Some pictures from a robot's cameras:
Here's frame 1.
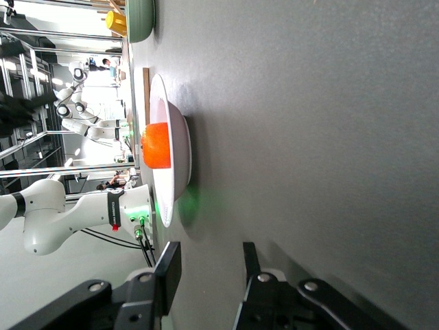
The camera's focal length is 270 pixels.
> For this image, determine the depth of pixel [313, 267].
Approx. 13.3 cm
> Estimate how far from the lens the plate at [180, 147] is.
Approx. 31.2 cm
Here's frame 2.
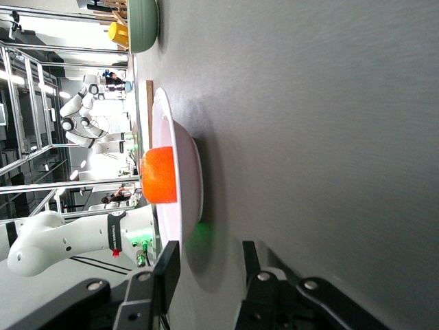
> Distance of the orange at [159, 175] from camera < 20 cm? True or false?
False
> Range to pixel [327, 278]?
Approx. 10.8 cm
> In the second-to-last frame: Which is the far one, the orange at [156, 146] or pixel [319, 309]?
The orange at [156, 146]
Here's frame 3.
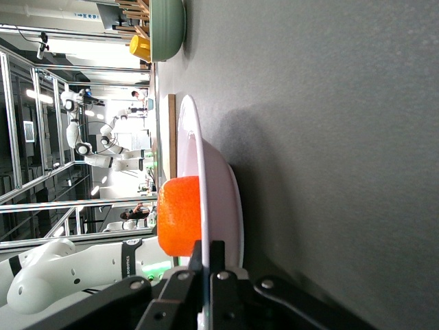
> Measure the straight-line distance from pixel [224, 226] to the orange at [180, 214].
Approx. 4.2 cm
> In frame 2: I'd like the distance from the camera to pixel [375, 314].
Approx. 8.7 cm
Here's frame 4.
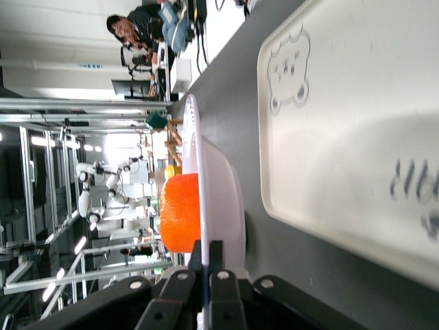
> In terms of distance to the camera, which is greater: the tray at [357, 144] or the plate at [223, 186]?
The tray
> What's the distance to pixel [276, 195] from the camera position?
Approx. 41.1 cm
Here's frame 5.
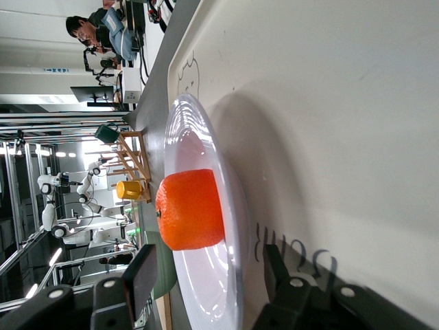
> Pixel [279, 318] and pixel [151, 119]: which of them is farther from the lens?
Pixel [151, 119]
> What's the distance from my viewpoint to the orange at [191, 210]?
Approx. 19.9 cm
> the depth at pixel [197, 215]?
Approx. 20.0 cm
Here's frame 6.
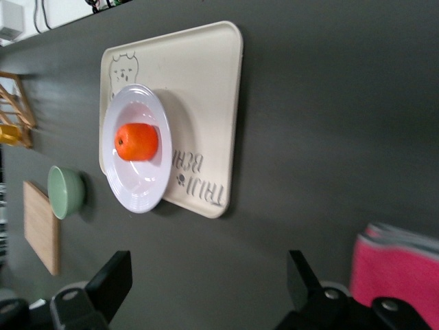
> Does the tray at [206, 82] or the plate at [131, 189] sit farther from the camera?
The plate
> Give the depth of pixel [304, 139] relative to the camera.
Approx. 29.4 cm
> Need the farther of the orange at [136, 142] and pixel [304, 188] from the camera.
The orange at [136, 142]
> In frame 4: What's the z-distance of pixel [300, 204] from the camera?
Approx. 34.7 cm
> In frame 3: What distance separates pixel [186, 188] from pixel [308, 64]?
Approx. 11.9 cm
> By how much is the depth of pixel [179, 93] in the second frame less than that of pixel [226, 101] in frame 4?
26.2 cm
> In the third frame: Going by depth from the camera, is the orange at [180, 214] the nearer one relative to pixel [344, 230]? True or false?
False
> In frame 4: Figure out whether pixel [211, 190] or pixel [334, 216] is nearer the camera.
Pixel [211, 190]
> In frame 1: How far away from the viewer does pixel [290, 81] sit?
Approx. 14.2 cm
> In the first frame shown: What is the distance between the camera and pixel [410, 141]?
Approx. 8.5 cm
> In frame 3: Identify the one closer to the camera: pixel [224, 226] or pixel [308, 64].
Pixel [308, 64]
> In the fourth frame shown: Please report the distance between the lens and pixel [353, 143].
Approx. 25.7 cm
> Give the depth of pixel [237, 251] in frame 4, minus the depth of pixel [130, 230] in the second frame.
-65.7 cm
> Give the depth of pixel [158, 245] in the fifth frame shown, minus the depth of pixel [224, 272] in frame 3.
39.7 cm
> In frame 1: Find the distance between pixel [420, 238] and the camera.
Approx. 8.3 cm
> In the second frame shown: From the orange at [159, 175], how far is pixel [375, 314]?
Approx. 22.7 cm
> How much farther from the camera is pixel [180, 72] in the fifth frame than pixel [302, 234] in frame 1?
22.7 cm
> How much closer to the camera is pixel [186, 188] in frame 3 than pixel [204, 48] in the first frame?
7.4 cm
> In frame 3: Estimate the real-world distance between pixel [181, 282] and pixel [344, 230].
Approx. 7.0 cm
